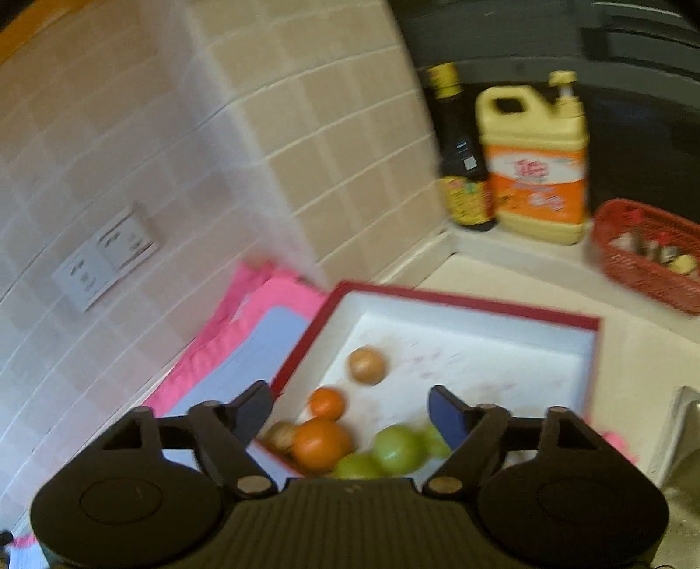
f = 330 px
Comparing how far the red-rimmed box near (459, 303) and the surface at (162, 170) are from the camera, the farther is the surface at (162, 170).
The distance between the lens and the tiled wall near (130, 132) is 13.9 in.
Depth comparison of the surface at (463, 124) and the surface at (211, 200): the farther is the surface at (211, 200).
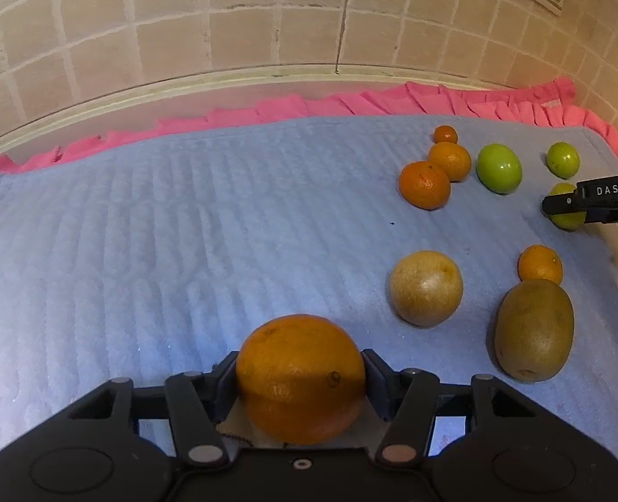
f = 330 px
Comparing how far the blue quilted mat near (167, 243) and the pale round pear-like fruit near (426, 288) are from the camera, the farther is the blue quilted mat.
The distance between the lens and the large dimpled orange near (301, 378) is 4.3 in.
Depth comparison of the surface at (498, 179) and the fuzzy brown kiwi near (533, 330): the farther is the surface at (498, 179).
